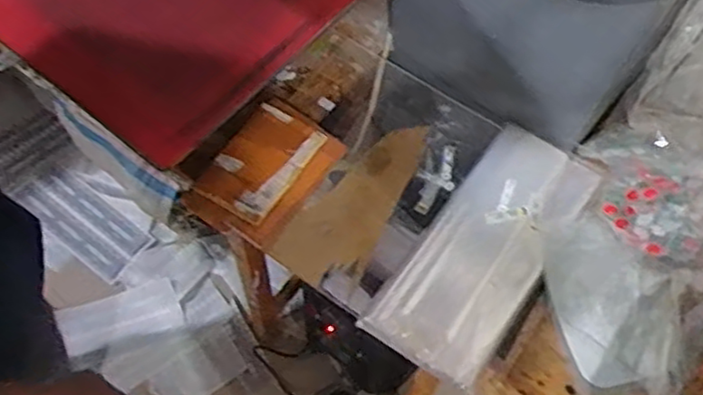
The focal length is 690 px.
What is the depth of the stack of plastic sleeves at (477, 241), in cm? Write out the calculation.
Endpoints: (554, 145), (410, 359)
Real size ≈ 32.4 cm
Size in pixels = √((554 − 410)² + (359 − 145)²) = 258 px
Distance = focal length × real size ÷ size in pixels = 690 × 32.4 ÷ 258 = 86.7 cm
